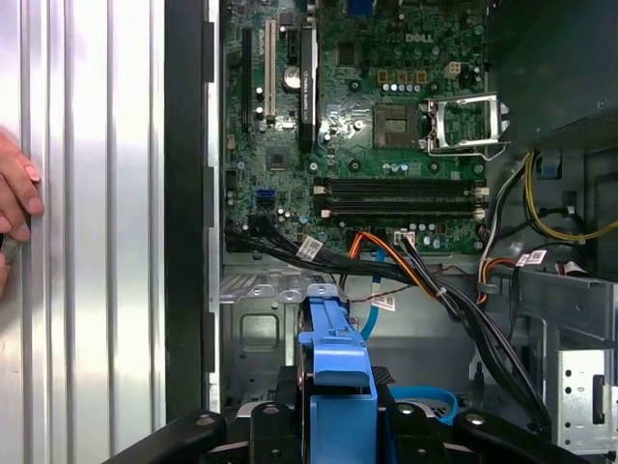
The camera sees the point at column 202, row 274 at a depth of 0.20 metres.
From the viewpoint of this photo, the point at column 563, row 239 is 0.33 metres away.
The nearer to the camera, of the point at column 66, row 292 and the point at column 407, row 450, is the point at column 407, row 450.
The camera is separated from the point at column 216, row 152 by 0.20 metres.
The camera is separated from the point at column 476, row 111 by 0.36 metres.
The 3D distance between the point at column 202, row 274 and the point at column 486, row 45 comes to 0.34 metres.
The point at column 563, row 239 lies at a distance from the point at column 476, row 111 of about 0.14 metres.
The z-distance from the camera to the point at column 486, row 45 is 0.36 metres.
